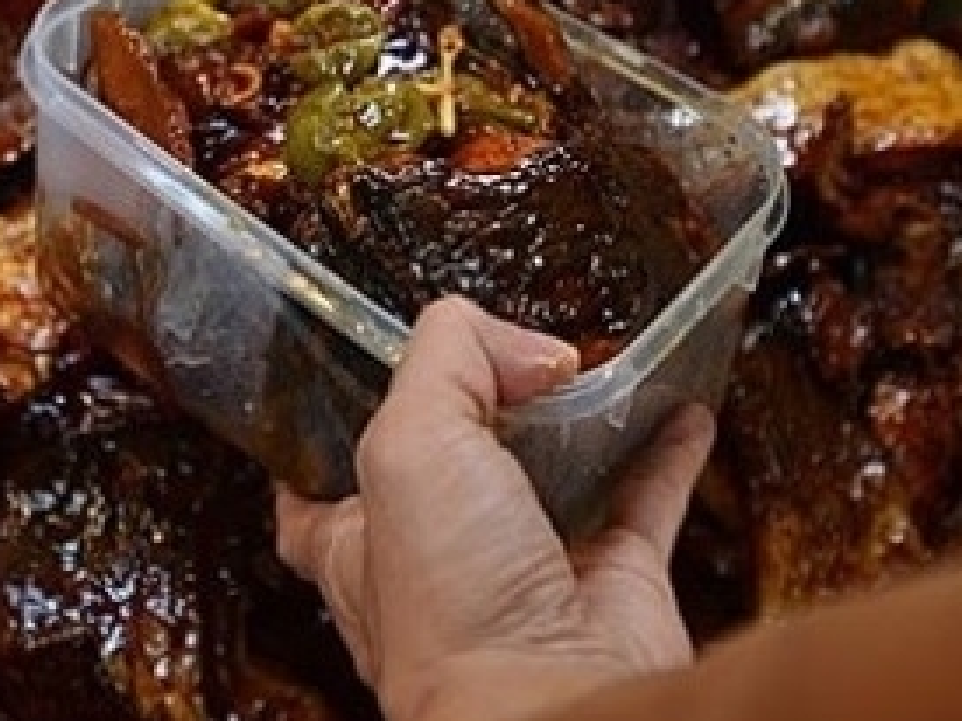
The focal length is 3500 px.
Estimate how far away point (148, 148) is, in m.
0.80
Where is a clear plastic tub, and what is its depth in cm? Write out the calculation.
Pixel: (302, 309)
Edge pixels: (43, 169), (736, 323)
Size in pixels = √((736 - 43)² + (323 - 169)²) = 710 px
Actual size ≈ 16.3 cm
Depth = focal length × actual size / size in pixels = 3500 × 16.3 / 710 = 80.4 cm
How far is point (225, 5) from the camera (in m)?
0.87
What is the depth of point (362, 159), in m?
0.80
